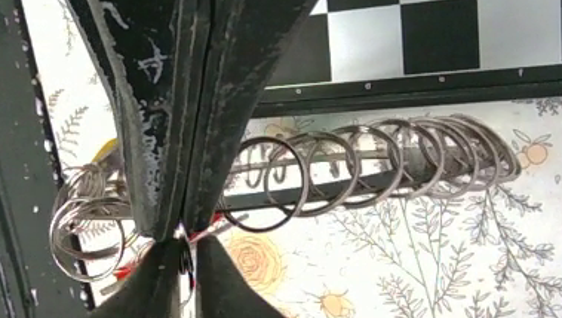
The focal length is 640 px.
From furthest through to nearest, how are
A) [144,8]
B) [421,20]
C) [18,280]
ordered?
[18,280] > [421,20] > [144,8]

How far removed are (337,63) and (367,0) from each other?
34 millimetres

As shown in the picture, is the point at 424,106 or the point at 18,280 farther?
the point at 18,280

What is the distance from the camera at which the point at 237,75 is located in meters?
0.10

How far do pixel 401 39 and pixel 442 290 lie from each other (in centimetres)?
13.7

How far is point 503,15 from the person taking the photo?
32.3cm

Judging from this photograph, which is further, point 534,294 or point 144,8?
point 534,294

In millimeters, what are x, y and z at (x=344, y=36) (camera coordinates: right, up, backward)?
(31, 62, -336)

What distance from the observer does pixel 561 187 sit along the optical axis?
1.136 ft

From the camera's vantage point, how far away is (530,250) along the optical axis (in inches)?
13.87

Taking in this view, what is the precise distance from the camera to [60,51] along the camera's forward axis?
1.269 feet

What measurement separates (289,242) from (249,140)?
2.70 inches

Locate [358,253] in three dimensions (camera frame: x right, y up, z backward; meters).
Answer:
(0.042, -0.053, -0.368)

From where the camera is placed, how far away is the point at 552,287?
0.35 meters

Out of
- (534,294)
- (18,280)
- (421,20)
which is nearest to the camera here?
(421,20)

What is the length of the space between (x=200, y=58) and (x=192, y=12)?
0.035 feet

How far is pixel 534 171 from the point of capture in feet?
1.14

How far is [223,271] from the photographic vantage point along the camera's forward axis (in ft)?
0.38

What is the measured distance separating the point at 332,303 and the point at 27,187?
206 millimetres

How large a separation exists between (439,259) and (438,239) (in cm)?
1.1

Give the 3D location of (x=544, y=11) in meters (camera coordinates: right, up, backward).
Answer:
(0.121, 0.069, -0.319)

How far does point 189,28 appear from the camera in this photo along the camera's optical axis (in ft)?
0.30
